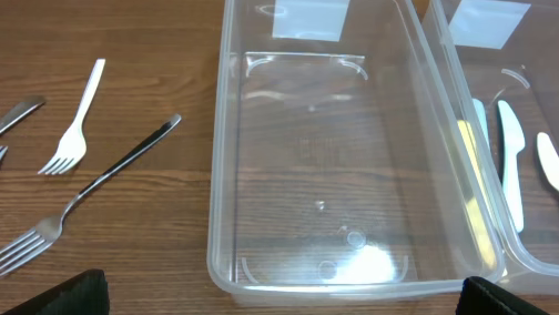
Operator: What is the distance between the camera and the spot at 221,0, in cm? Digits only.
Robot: 49.5
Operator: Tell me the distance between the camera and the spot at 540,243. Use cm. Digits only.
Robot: 33.2
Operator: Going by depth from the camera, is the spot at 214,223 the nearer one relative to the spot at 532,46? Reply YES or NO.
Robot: YES
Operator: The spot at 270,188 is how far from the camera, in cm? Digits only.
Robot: 34.4
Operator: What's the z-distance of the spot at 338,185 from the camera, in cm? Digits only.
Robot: 35.1
